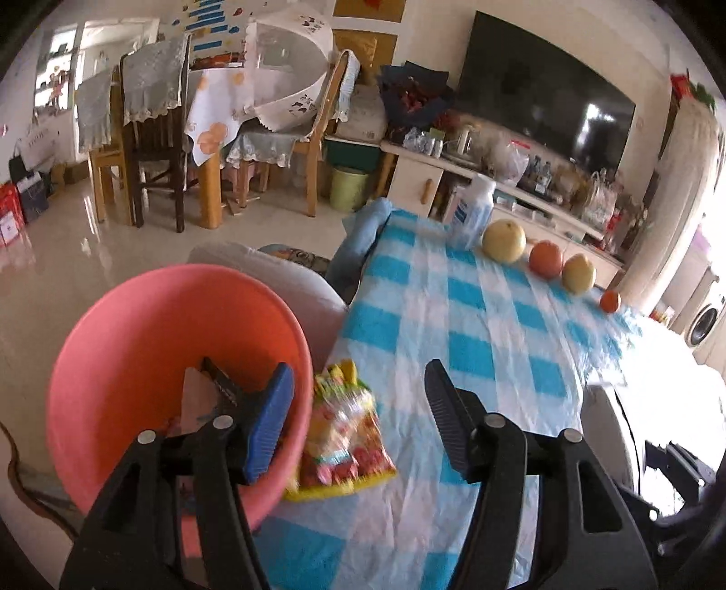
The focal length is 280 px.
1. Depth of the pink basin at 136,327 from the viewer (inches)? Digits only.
7.8
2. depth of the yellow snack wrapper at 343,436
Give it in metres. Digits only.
0.158
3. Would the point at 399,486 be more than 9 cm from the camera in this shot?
yes
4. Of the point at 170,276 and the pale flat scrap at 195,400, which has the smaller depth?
point at 170,276
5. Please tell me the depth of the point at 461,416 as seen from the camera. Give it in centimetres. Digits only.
7.6
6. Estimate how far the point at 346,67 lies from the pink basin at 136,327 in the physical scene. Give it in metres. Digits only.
1.295
